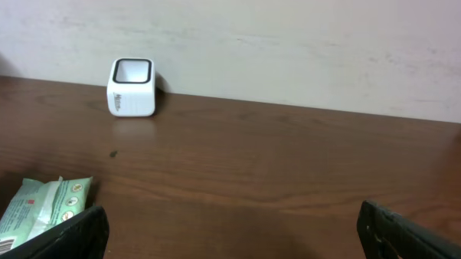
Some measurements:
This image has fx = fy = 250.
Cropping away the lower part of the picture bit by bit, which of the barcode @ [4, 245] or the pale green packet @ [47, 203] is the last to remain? the pale green packet
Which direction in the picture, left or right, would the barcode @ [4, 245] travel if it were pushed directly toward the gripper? right
